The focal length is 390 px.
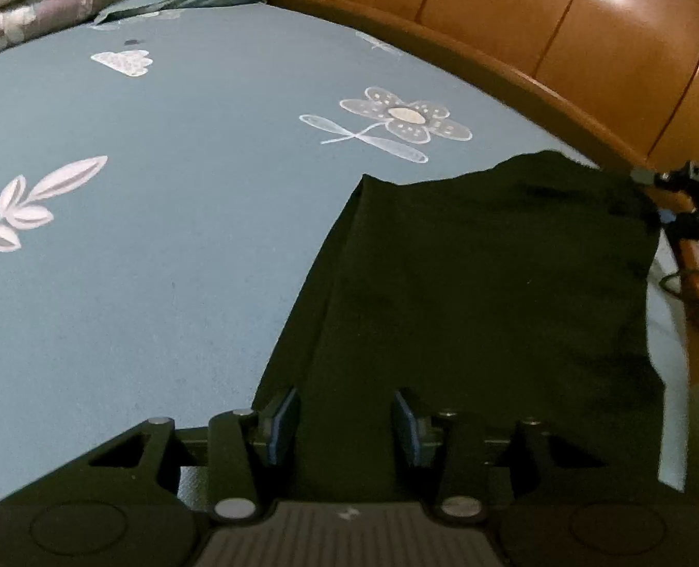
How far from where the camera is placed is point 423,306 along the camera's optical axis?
0.198 meters

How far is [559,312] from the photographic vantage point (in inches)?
9.04

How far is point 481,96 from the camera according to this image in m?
0.604

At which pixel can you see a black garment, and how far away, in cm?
[482,287], 22.1 cm

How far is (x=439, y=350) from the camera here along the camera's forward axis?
18.4 centimetres

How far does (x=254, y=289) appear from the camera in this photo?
203mm

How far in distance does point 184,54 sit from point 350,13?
45.4cm

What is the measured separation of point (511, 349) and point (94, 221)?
0.263 meters

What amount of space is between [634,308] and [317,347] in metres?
0.268

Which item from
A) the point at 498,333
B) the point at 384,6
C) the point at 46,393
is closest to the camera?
the point at 46,393

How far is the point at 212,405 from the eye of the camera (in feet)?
0.506

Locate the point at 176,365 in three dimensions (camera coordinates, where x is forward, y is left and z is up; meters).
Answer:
(0.161, 0.080, -0.037)

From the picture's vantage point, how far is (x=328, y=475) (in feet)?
0.419

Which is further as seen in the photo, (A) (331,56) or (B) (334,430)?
(A) (331,56)

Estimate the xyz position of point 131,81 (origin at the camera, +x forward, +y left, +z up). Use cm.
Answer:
(33.0, 24.1, 22.8)

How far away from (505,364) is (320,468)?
118mm

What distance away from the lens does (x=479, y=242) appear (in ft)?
0.810

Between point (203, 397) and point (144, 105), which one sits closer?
point (203, 397)

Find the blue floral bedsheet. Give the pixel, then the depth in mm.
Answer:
[146,266], 191 mm
